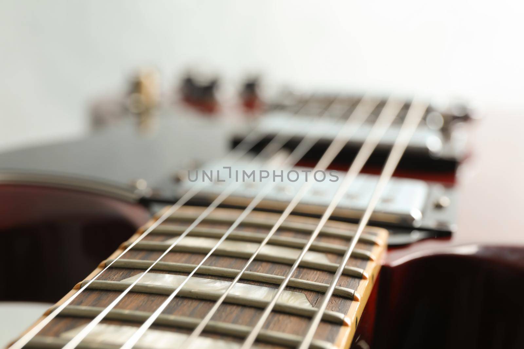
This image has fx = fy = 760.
[INFO] the fret wire at (214, 296) camera distance: 15.6 cm.
[INFO] farther object (the spot at pixel (72, 271) | the spot at pixel (477, 285)): The spot at pixel (72, 271).
[INFO] the spot at pixel (211, 276) z distance from camera: 16.5 cm.
[INFO] sensor-to-spot at pixel (389, 255) distance: 18.8 cm.
